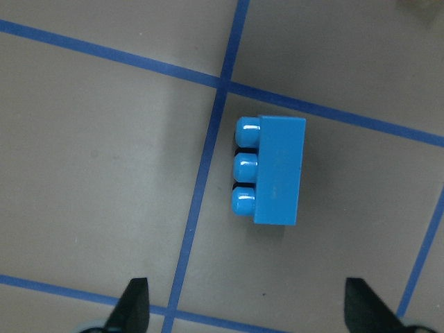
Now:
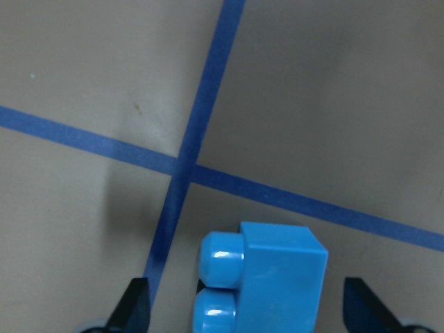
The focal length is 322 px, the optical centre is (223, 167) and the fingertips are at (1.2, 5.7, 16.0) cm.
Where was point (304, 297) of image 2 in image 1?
[294, 147]
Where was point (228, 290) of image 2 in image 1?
[252, 150]
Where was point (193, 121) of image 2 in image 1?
[228, 55]
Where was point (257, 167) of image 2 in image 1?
[266, 81]
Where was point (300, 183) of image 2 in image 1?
[291, 90]
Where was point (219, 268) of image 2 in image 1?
[246, 135]
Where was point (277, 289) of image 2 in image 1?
[278, 144]
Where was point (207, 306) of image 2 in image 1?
[241, 159]
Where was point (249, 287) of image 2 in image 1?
[263, 143]
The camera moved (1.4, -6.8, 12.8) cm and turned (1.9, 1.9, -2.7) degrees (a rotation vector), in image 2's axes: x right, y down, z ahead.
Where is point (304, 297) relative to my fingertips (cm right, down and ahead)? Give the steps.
In image 1: (294, 147)
Lens distortion: small
Without the rotation = (294, 147) rotated by (-1.9, -1.9, 2.7) degrees = (283, 161)
Shift in y = 161 − 297 = -136 px
Pixels from centre = 161 − 167 = -6 px
Depth = (focal length × move down − pixels from centre × move ahead) / shift = (322 × (-6.8) − (-6) × 12.8) / (-136) = (-2189.6 − (-76.8)) / (-136) = -2112.8 / (-136) = 15.5 cm
Right of the camera = (x − centre x) × depth / focal length = (304 − 223) × 15.5 / 322 = 3.9 cm
Down from the camera = (y − centre y) × depth / focal length = (297 − 167) × 15.5 / 322 = 6.3 cm
Offset = (right, down, depth) − fingertips = (3.9, 6.3, 15.5) − (1.2, 5.7, 16.0) = (2.7, 0.6, -0.5) cm
If I closed now, would that point be between the fingertips? maybe
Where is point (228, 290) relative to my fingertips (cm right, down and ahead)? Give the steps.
In image 1: (252, 150)
Lens distortion: small
Without the rotation = (252, 150) rotated by (-1.9, -1.9, 2.7) degrees = (242, 162)
Shift in y = 162 − 290 = -128 px
Pixels from centre = 162 − 167 = -5 px
Depth = (focal length × move down − pixels from centre × move ahead) / shift = (322 × (-6.8) − (-5) × 12.8) / (-128) = (-2189.6 − (-64)) / (-128) = -2125.6 / (-128) = 16.6 cm
Right of the camera = (x − centre x) × depth / focal length = (228 − 223) × 16.6 / 322 = 0.3 cm
Down from the camera = (y − centre y) × depth / focal length = (290 − 167) × 16.6 / 322 = 6.3 cm
Offset = (right, down, depth) − fingertips = (0.3, 6.3, 16.6) − (1.2, 5.7, 16.0) = (-0.9, 0.6, 0.6) cm
If I closed now, would that point be between the fingertips? yes
